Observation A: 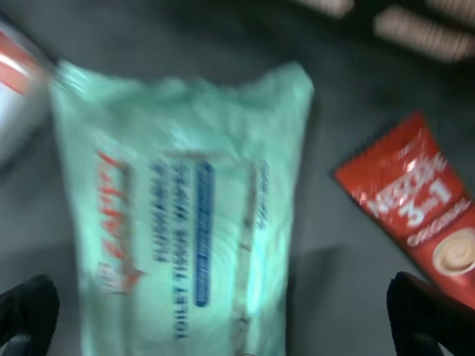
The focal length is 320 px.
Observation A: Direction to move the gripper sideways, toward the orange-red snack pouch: right.
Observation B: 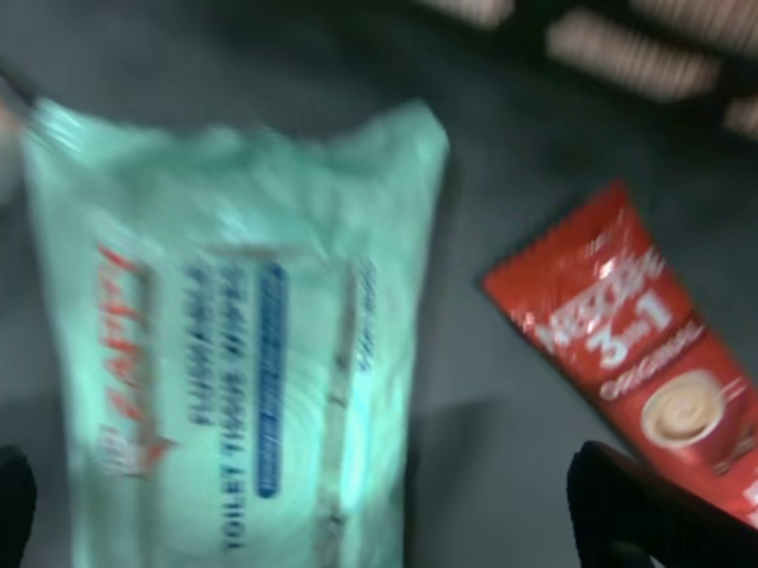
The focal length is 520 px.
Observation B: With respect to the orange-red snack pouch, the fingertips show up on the left side of the frame.
